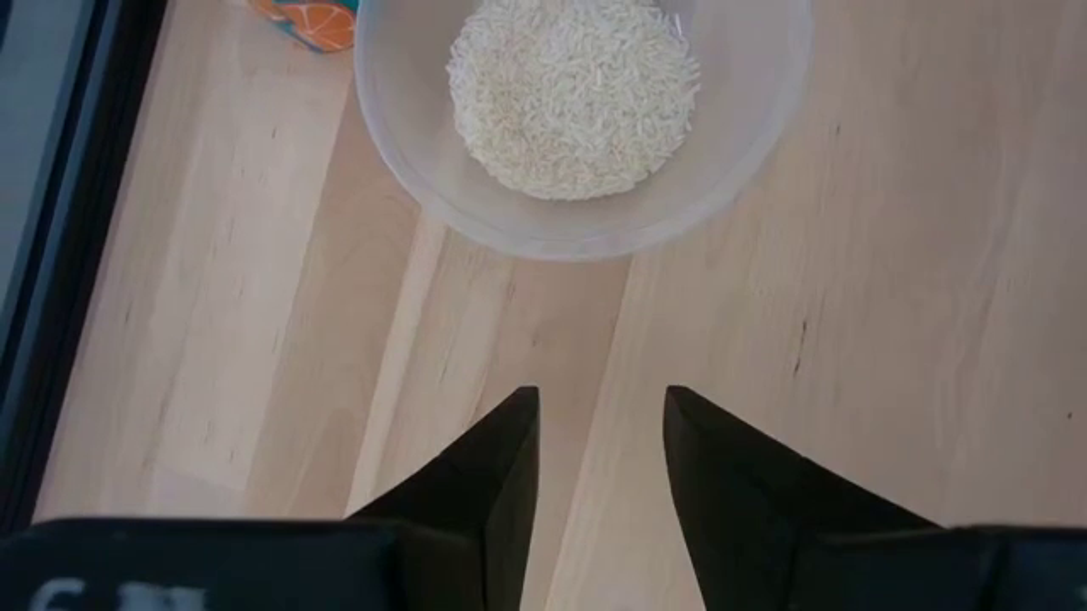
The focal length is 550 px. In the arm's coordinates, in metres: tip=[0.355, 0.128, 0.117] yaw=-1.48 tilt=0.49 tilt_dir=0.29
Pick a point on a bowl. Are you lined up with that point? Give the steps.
Bowl: at (749, 34)
Spot straight below the gripper: (606, 395)
Gap right in the image ≈ 0.055 m
Gap up in the image ≈ 0.131 m
Image right, in the arm's axes = (cos(yaw), sin(yaw)) = (cos(-1.48), sin(-1.48)) = (0.091, -0.996)
Image up, in the arm's axes = (-sin(yaw), cos(yaw)) = (0.996, 0.091)
Move = gap right * image right + gap up * image up = 0.055 * (0.091, -0.996) + 0.131 * (0.996, 0.091) = (0.135, -0.043) m
Target = tip + move = (0.355, 0.128) + (0.135, -0.043) = (0.490, 0.085) m
Distance to move = sqrt(0.135^2 + (-0.043)^2) = 0.142 m
Lined up (within 0.02 m)? 0.142 >= 0.02, so no
